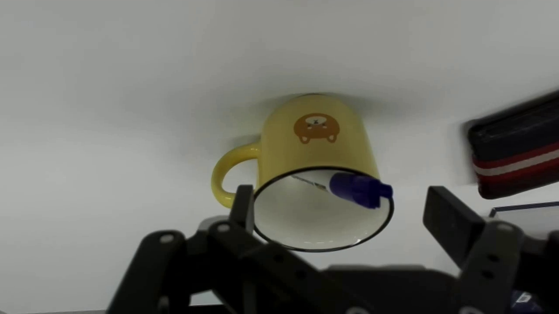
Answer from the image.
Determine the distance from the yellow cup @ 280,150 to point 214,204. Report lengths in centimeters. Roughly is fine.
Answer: 17 centimeters
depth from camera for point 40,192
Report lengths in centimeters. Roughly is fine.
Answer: 34 centimeters
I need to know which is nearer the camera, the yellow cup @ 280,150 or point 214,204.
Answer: The yellow cup @ 280,150
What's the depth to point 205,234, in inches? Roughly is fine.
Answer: 4 inches
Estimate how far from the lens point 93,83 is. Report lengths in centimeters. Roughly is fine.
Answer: 24 centimeters
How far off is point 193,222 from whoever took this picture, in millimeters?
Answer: 376 millimeters
